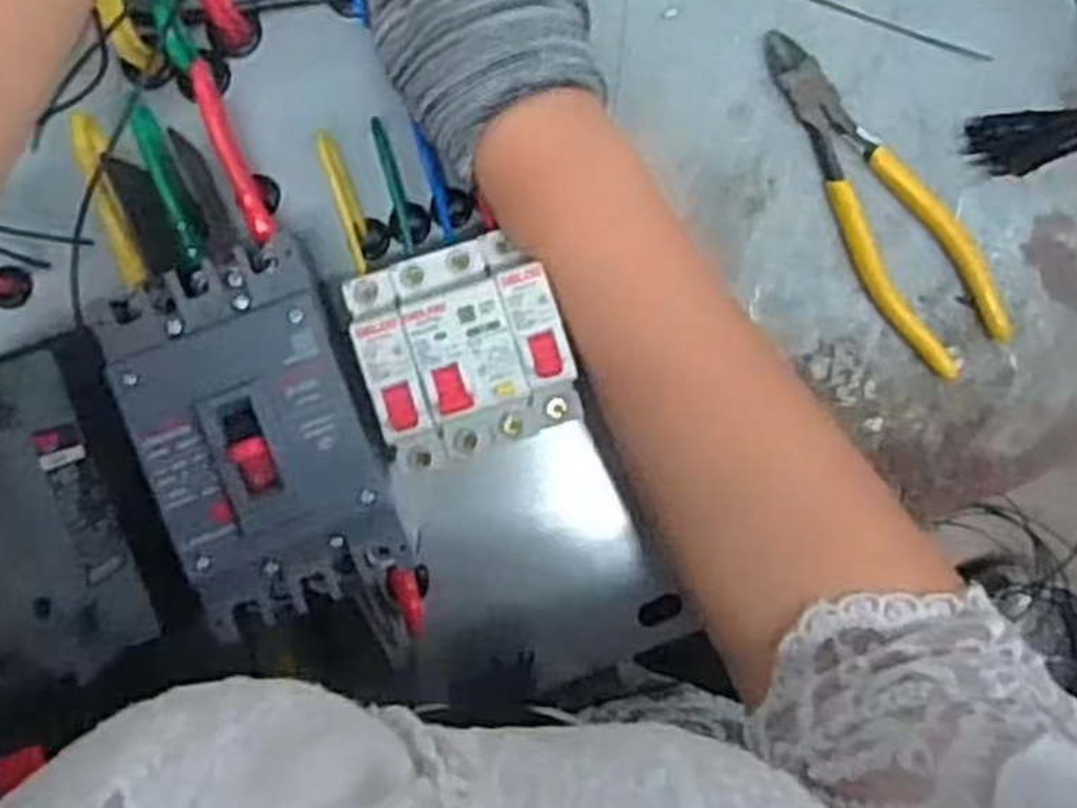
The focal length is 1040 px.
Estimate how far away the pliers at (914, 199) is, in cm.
46.0
